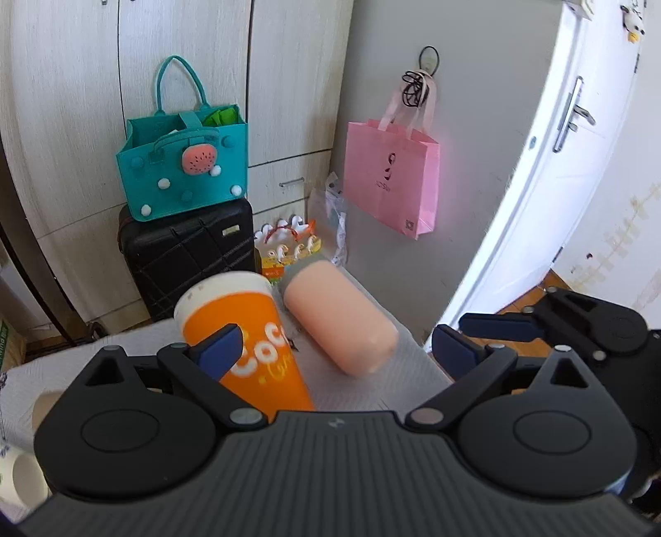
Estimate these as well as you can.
From the camera's viewpoint, the closer of the spot at pixel <493, 101> and the spot at pixel <110, 289> is the spot at pixel <493, 101>.
The range from the camera to the spot at pixel <214, 39> is 59.0 centimetres.
The spot at pixel <302, 96> lies at roughly 87.1 centimetres from the camera.
The camera's distance to the spot at pixel <422, 276> comes out to 91.2 centimetres.
Judging by eye, the spot at pixel <233, 203> is 72.7 centimetres from the camera.
